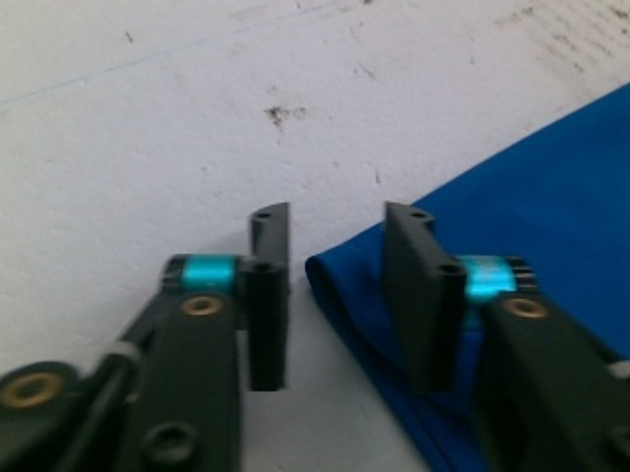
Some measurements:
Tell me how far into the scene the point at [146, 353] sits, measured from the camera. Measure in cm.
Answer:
6.8
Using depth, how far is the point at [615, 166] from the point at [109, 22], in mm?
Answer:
183
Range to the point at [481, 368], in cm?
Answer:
7.3
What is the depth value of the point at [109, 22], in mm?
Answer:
144
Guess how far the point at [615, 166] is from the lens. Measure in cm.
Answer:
15.3
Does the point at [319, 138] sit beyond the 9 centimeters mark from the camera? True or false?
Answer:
True.
